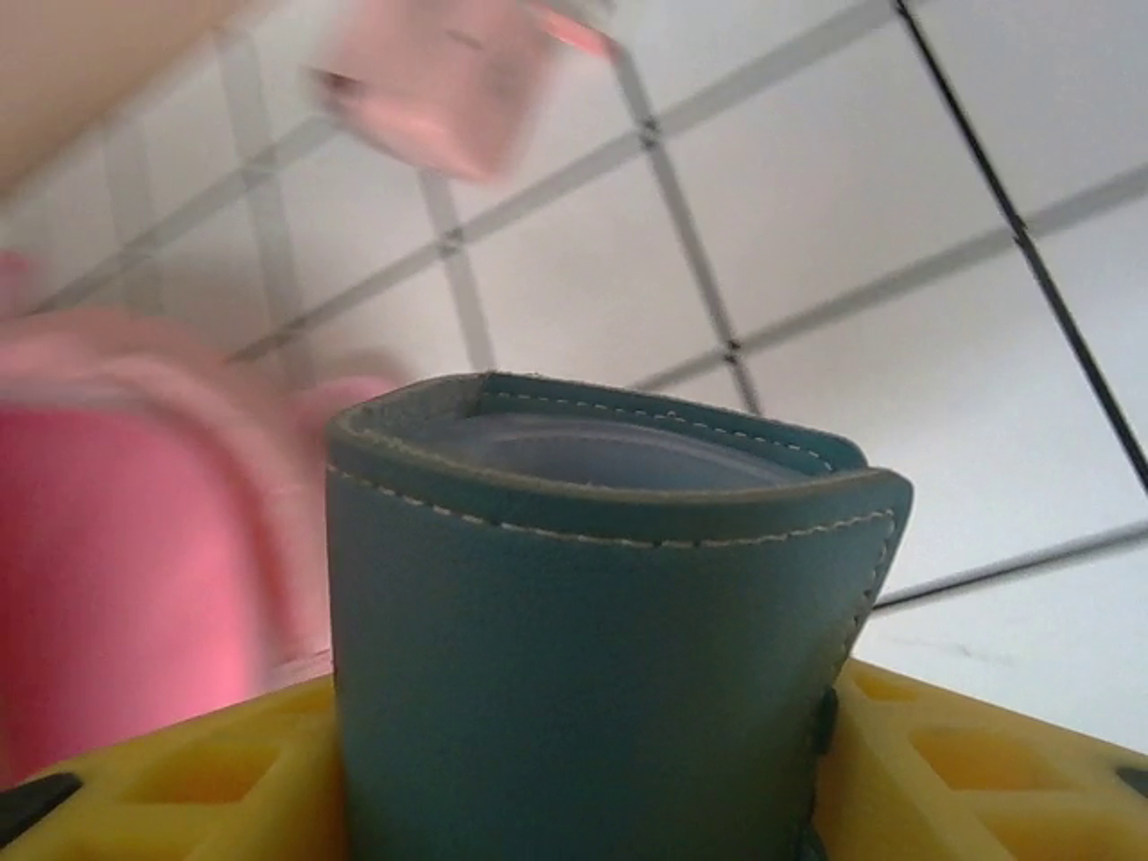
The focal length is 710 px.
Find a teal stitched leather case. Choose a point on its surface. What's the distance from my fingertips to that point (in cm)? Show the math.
Where the fingertips would meet: at (589, 699), depth ≈ 9.3 cm
Teal stitched leather case: at (594, 592), depth ≈ 5.4 cm
Forward = object depth - fingertip depth = 5.4 - 9.3 = -3.9 cm
Right of the fingertips ≈ 0.0 cm
Down from the fingertips ≈ -2.3 cm
Distance = sqrt(forward^2 + right^2 + down^2) = sqrt((-3.9)^2 + 0.0^2 + (-2.3)^2) = 4.5 cm
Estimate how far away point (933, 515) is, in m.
0.228
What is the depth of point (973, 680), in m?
0.218
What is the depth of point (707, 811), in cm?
6.5
